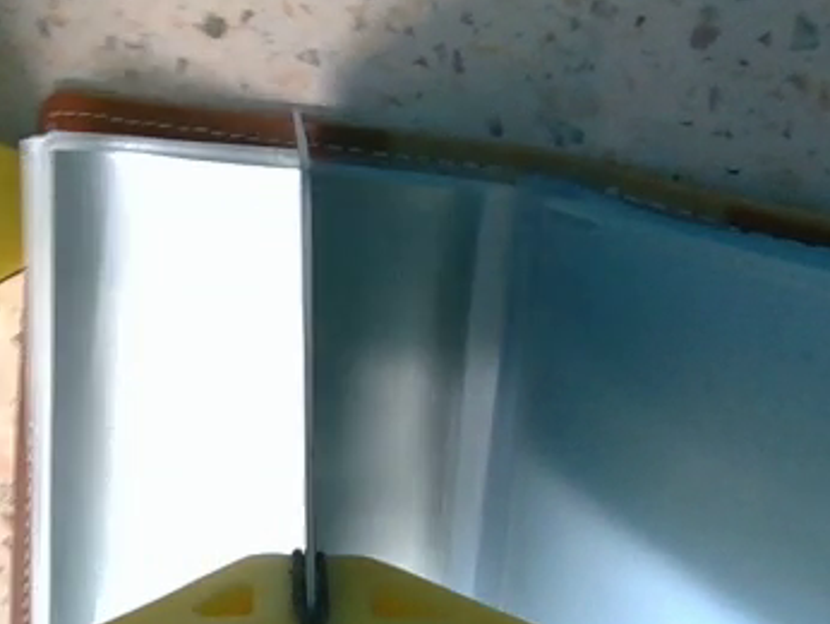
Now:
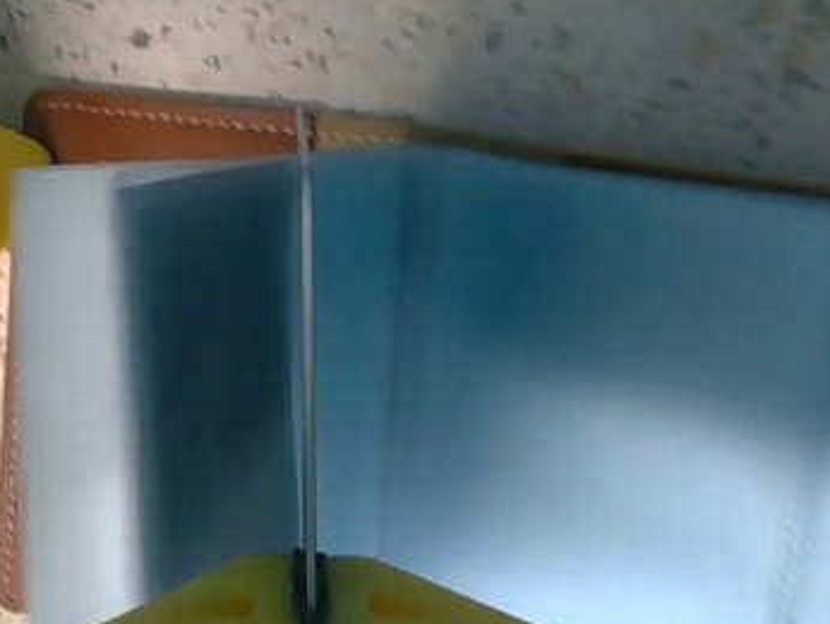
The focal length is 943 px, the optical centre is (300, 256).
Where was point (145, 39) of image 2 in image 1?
[220, 27]
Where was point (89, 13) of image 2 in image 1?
out of view
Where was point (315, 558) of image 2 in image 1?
on the gripper
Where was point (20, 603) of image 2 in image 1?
out of view
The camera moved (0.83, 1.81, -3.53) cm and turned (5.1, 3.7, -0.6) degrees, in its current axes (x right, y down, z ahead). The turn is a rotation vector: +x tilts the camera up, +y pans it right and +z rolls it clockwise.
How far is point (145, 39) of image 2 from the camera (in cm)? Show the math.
Match in image 1: (220, 27)
Lens distortion: small
Without the rotation = (220, 27) rotated by (-5.1, -3.7, 0.6) degrees = (162, 112)
Disparity in y = 112 − 39 = 73 px
Pixels from centre = 112 − 256 = -144 px
Depth = (focal length × move down − pixels from centre × move ahead) ÷ disparity = (943 × 1.81 − (-144) × (-3.53)) ÷ 73 = (1706.83 − 508.32) ÷ 73 = 1198.51 ÷ 73 = 16.4 cm
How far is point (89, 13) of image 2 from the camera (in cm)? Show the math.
Match in image 1: out of view, so can't triangulate
Depth ≈ 16.9 cm
